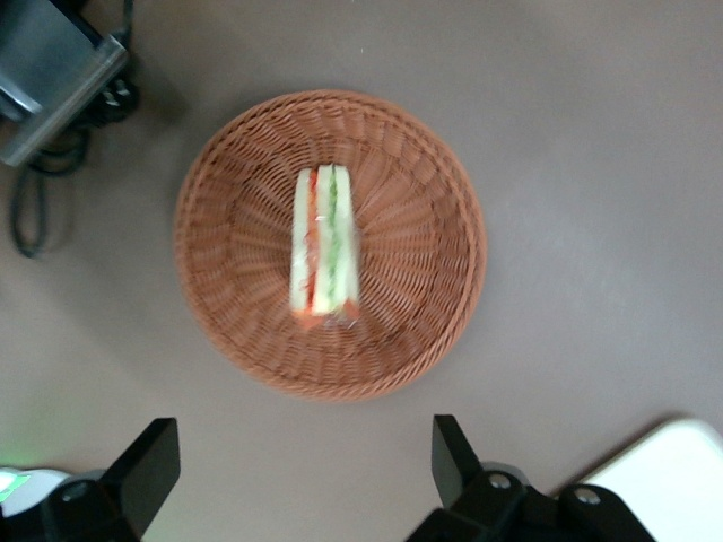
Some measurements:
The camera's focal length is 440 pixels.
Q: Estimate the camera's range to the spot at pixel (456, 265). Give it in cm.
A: 41.3cm
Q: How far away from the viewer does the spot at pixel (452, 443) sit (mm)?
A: 126mm
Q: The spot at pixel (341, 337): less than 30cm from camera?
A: Nope
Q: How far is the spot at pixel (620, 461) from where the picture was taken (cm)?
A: 48.8cm
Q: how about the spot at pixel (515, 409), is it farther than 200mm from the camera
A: Yep
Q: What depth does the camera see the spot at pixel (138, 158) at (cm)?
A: 45.8cm
